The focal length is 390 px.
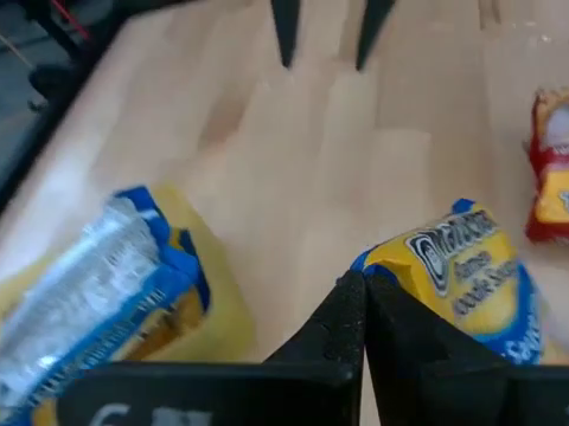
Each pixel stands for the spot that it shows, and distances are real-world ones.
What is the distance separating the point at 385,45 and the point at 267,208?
0.22 meters

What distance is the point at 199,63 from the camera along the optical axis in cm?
50.8

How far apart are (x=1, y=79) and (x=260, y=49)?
11.588ft

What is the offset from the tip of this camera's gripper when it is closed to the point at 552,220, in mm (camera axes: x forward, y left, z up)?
(96, -132, 16)

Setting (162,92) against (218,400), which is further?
(162,92)

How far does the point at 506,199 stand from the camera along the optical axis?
25.6 cm

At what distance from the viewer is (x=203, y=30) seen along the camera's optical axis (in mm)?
551

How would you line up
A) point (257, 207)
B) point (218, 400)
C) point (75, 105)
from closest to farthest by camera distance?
point (218, 400), point (257, 207), point (75, 105)

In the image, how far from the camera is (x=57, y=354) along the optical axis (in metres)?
0.21

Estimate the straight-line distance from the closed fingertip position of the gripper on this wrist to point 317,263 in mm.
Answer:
182

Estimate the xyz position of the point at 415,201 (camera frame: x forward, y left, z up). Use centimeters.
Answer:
(28.4, -10.0, 0.9)

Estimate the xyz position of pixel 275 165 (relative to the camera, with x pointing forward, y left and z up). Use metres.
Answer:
(0.360, 0.007, 0.044)

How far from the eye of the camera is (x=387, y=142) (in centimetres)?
32.4

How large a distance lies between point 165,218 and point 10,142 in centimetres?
288.3

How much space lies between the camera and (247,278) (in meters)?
0.31

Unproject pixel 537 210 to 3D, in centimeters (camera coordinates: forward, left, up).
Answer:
(21.1, -14.9, 0.2)

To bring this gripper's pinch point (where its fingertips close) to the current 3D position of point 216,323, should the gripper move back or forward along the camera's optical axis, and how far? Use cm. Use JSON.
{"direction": "forward", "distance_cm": 12.5}

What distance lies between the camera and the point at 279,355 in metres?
0.06

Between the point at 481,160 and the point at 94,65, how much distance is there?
0.57m

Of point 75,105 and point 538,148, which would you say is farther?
point 75,105

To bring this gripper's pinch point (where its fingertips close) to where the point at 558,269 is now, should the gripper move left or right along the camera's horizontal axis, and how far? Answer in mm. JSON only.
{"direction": "right", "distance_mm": 148}

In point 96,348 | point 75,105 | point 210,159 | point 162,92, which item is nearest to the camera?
point 96,348

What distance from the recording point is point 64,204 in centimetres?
45.0

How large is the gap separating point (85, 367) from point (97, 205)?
0.25 m

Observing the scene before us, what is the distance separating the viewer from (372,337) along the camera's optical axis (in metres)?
0.09

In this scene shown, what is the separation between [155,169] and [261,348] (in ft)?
0.78

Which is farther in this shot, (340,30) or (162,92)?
(162,92)
